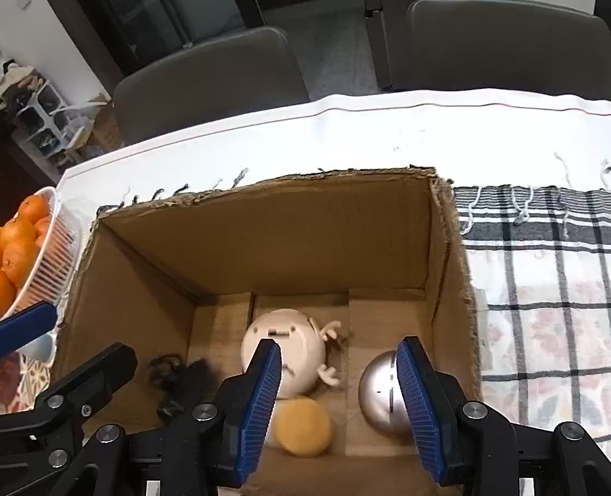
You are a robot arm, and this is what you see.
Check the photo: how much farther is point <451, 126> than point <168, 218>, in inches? 6.2
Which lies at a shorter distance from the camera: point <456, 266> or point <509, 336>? point <456, 266>
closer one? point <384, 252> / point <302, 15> point <384, 252>
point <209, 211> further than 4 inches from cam yes
